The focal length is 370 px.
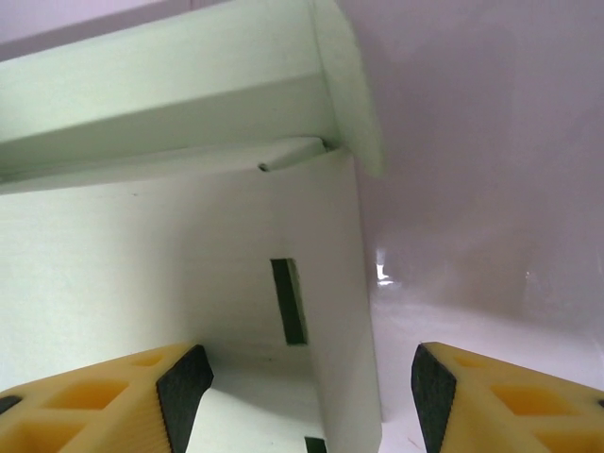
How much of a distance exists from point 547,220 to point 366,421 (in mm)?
79

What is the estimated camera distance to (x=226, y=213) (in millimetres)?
78

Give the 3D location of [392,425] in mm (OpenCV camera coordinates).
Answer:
(32, 68, 127)

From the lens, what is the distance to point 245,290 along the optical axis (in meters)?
0.082

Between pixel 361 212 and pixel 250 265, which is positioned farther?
pixel 361 212

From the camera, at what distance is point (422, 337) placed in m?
0.112

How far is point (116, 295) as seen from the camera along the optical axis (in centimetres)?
9.6

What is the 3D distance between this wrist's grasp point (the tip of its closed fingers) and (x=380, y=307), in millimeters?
32

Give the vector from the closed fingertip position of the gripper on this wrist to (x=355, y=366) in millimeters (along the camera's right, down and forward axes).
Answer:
(14, 7, 12)

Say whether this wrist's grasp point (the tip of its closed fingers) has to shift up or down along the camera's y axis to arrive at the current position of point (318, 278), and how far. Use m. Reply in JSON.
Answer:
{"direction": "up", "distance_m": 0.022}

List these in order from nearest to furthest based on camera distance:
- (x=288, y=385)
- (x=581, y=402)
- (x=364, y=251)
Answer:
(x=581, y=402), (x=288, y=385), (x=364, y=251)

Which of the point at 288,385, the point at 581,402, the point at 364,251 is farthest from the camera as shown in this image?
the point at 364,251

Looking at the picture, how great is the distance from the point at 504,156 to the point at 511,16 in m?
0.030

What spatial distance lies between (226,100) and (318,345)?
6.9cm

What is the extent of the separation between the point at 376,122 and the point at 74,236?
0.271ft

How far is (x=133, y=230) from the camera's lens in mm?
87

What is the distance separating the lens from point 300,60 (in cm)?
9.4

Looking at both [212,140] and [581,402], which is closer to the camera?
[581,402]

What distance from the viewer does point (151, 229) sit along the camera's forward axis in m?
0.085

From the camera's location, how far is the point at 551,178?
87mm

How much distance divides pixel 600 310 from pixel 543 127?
49mm

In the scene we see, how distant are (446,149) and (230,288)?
0.063m

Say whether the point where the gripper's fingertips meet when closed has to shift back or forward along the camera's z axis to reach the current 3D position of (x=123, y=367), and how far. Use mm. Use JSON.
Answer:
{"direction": "back", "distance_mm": 19}

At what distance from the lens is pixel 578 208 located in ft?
0.286

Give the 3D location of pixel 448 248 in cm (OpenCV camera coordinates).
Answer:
(4.0, 0.6, 10.1)

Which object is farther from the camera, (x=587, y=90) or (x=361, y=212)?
(x=361, y=212)

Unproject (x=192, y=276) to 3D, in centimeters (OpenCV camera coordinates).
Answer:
(-2.5, 1.1, 8.6)
